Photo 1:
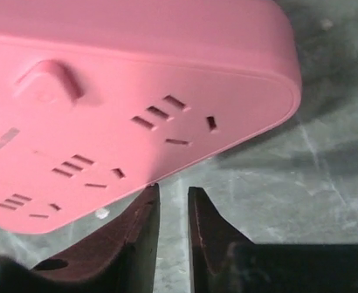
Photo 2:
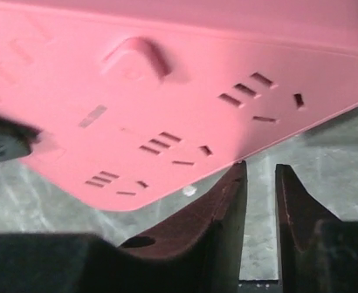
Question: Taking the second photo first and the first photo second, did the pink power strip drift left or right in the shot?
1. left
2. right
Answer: 1

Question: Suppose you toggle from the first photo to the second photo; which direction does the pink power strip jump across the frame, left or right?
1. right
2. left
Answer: 1

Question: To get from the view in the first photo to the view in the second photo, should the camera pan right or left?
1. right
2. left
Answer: 2

